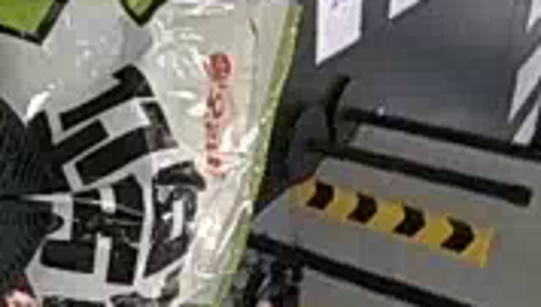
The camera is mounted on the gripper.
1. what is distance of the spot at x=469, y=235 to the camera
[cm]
~237.6 centimetres
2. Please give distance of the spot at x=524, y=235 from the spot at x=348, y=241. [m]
~0.668 metres
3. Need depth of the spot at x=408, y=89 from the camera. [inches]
~145.4 inches
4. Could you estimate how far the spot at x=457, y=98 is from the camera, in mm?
~4667 millimetres
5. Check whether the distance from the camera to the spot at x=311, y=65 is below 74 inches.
No
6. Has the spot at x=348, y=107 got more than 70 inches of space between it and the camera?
Yes
